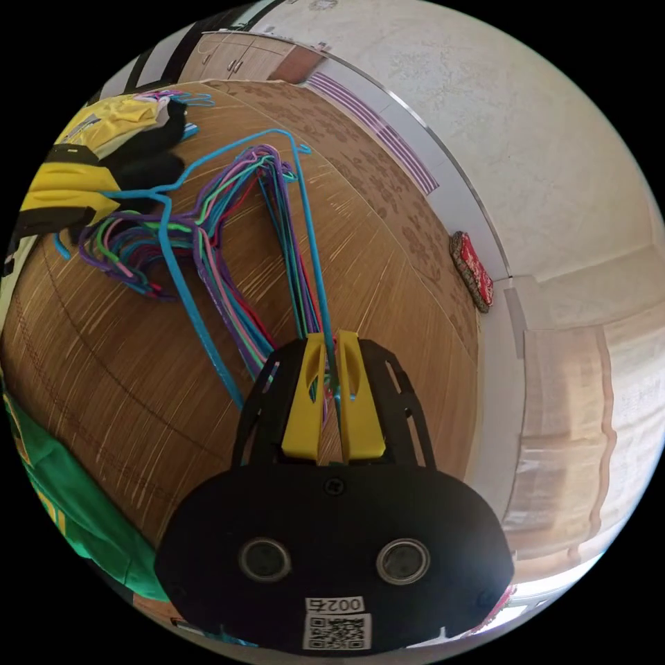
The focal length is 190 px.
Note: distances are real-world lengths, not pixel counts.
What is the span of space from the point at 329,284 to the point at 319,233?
124 mm

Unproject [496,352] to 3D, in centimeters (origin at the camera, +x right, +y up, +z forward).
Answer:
(104.1, -10.9, 100.4)

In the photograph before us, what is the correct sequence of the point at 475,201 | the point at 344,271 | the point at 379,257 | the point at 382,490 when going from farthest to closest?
the point at 475,201 > the point at 379,257 > the point at 344,271 > the point at 382,490

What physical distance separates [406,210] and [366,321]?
2.436 feet

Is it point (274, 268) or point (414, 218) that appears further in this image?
point (414, 218)

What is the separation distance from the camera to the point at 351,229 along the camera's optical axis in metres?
0.47

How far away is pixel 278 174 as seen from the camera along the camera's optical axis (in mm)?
243

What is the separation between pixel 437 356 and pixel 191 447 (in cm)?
69.8

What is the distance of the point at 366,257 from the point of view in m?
0.48

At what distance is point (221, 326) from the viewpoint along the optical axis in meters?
0.24

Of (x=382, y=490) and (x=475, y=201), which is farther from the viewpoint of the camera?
(x=475, y=201)

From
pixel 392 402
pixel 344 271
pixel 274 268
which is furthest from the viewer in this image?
pixel 344 271

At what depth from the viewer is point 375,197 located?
62.1 cm

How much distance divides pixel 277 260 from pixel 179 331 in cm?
18.5

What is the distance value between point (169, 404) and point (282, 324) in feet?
0.63

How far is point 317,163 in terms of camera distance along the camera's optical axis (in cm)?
45.4

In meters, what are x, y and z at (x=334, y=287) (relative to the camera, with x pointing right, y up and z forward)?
(-0.004, 0.097, 0.383)

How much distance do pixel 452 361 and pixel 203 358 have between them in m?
0.82

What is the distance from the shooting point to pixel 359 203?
53.0 centimetres

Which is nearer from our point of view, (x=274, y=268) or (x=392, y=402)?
(x=392, y=402)

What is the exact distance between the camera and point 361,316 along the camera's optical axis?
1.363 ft

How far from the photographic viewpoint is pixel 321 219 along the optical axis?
40.2cm

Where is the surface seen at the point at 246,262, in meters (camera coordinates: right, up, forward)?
(-0.136, 0.111, 0.265)
